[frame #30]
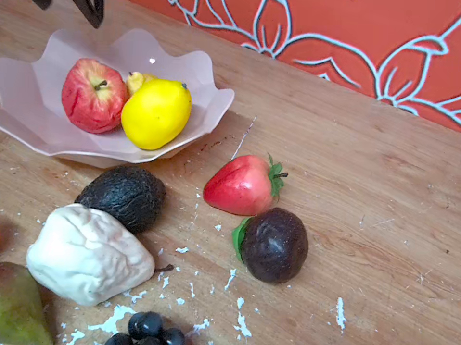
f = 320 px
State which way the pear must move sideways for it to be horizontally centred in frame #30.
right
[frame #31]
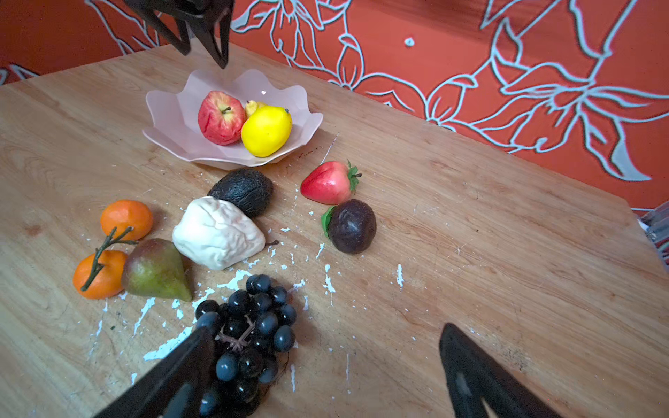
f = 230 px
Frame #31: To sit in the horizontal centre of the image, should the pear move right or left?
right
